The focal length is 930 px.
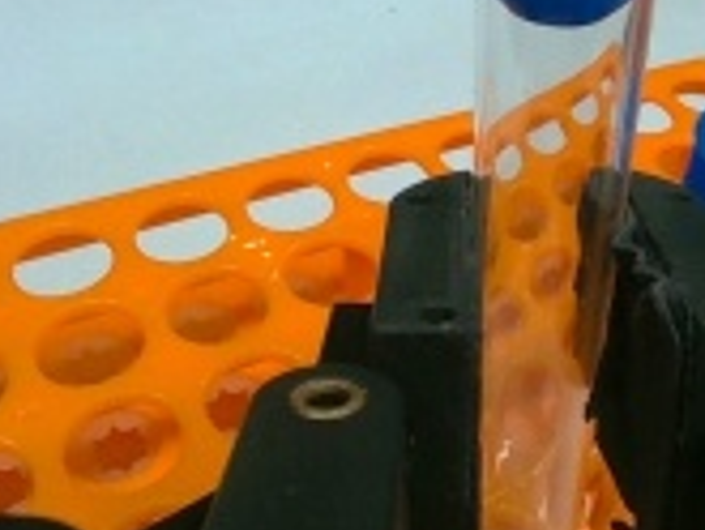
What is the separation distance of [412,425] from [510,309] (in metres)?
0.01

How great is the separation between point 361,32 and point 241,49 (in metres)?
0.04

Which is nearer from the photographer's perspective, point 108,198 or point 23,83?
point 108,198

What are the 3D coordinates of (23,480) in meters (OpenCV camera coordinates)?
(-0.050, 0.033, 0.151)

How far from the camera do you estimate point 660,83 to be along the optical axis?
0.23m

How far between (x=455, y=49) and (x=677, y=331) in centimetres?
27.1

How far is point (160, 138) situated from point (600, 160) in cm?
23.0

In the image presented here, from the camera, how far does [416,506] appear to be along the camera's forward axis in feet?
0.27

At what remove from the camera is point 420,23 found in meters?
0.34

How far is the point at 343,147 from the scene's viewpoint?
207mm

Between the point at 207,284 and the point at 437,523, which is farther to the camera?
the point at 207,284

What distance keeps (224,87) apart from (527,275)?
24.5cm

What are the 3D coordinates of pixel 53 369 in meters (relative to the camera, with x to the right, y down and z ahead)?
(-0.051, 0.018, 0.166)

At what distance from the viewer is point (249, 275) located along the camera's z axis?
0.18 meters

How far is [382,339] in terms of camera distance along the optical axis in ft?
0.26

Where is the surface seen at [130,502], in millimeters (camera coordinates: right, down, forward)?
(-32, 35, 143)

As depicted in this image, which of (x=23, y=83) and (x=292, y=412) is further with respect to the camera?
(x=23, y=83)

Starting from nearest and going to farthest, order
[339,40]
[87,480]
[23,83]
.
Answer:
[87,480] < [23,83] < [339,40]

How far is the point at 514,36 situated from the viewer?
0.233 ft

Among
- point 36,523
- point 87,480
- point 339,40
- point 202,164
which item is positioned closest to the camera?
point 36,523

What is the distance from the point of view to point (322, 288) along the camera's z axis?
180 mm

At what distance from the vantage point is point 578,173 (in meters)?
0.08
